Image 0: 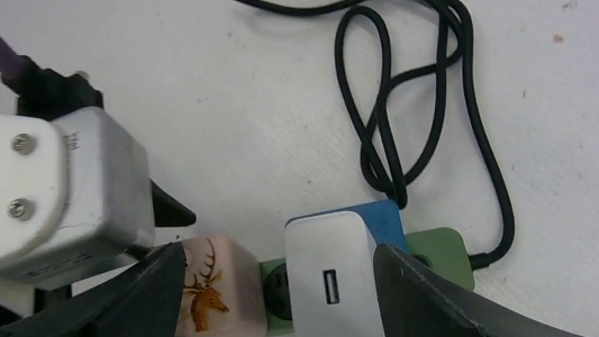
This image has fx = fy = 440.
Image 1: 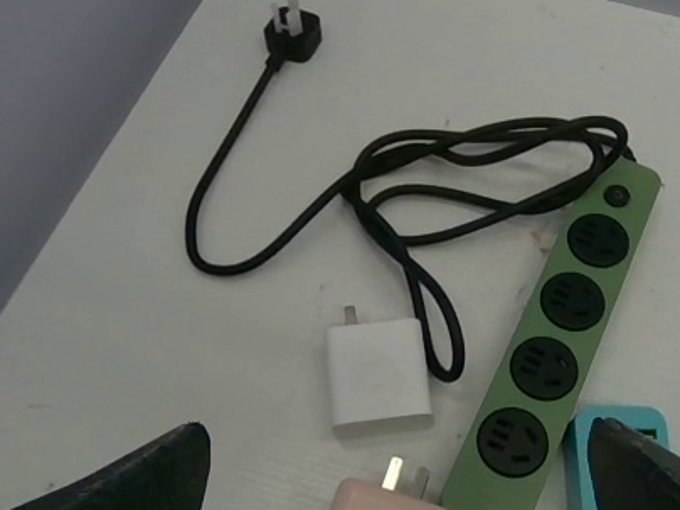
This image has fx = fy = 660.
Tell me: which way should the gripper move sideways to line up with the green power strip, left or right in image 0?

right

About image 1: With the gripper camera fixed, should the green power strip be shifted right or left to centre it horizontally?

left

